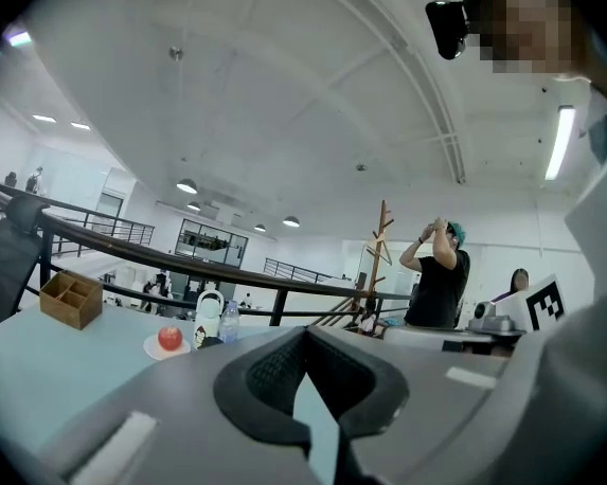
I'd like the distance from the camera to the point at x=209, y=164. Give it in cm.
403.1 centimetres
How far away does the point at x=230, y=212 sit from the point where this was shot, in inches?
230.1 inches
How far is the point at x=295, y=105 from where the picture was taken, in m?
2.278 metres
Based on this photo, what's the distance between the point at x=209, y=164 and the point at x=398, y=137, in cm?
472.9 centimetres
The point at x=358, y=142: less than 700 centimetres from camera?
yes
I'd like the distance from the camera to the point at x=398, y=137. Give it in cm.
229.6 centimetres
